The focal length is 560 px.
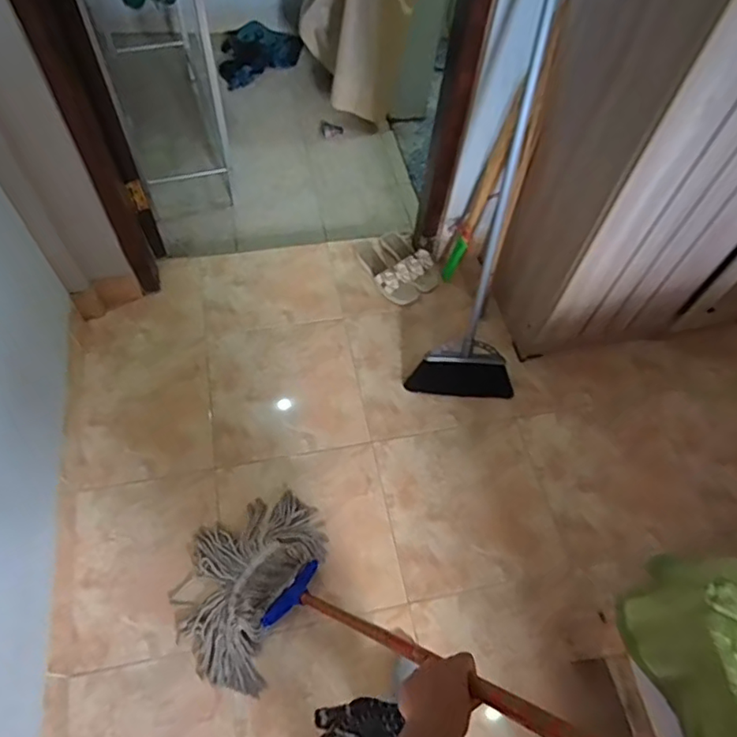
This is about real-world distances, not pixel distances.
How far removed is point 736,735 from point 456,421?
2.994ft

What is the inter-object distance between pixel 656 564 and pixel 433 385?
0.763 m

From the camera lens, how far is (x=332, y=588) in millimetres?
1272

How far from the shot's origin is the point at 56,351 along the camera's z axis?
4.392ft

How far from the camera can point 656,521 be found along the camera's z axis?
1.431m

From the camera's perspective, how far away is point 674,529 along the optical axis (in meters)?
1.430

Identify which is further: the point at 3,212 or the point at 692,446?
the point at 692,446

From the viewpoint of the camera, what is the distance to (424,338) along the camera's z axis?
1.765m

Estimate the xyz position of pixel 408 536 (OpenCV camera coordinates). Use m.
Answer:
(0.096, 0.403, 1.351)

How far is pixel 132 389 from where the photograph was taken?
1559mm

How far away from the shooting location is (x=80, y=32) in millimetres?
1191

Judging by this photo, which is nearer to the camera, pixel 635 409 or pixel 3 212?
pixel 3 212

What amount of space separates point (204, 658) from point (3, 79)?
1.216 metres

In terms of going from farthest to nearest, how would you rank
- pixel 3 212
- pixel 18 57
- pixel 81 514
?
pixel 81 514
pixel 3 212
pixel 18 57

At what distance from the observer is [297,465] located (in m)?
1.440

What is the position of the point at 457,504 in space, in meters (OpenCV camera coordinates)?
(0.222, 0.340, 1.401)

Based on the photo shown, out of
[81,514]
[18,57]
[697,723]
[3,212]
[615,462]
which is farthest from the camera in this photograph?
[615,462]

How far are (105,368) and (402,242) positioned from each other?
963 millimetres

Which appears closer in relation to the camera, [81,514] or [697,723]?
[697,723]

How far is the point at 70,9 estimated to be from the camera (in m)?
1.142

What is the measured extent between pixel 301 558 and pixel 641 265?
1.062 meters

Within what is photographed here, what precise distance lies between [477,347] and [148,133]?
1.444m

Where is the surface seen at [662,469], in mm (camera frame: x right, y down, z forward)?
(784, 270, 1498)
